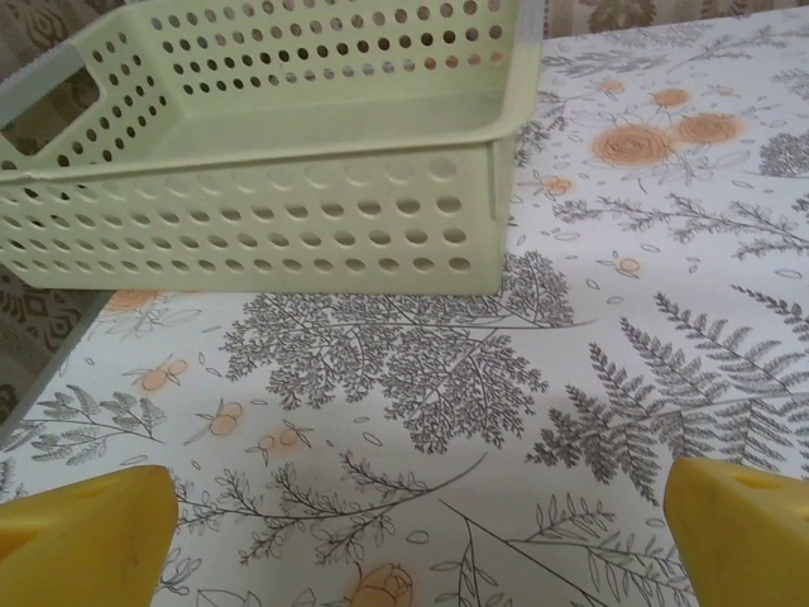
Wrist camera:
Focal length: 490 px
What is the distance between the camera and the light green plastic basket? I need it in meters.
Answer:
Maybe 0.334 metres.
